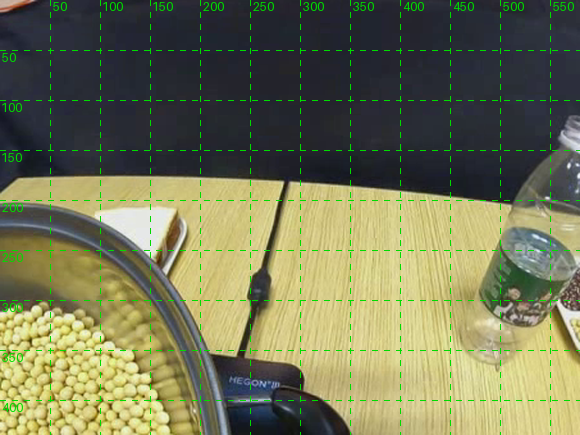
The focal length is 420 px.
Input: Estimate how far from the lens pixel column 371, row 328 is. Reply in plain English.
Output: Its depth is about 33.7 centimetres.
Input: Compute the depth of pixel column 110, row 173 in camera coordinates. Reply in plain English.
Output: Roughly 63.8 centimetres.
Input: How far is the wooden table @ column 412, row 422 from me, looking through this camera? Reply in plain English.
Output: Depth: 25.4 centimetres.
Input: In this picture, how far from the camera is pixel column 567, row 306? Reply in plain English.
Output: 32.7 centimetres.
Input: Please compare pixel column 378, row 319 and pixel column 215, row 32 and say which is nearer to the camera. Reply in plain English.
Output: Pixel column 378, row 319, it seems.
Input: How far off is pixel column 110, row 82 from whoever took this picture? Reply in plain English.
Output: It's roughly 53.5 centimetres from the lens.
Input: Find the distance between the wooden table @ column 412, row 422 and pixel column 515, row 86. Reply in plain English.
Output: About 48.5 centimetres apart.
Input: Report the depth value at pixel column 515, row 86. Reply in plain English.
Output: The camera is 47.3 centimetres from pixel column 515, row 86.
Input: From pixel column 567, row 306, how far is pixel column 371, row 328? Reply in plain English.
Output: Roughly 20.5 centimetres.
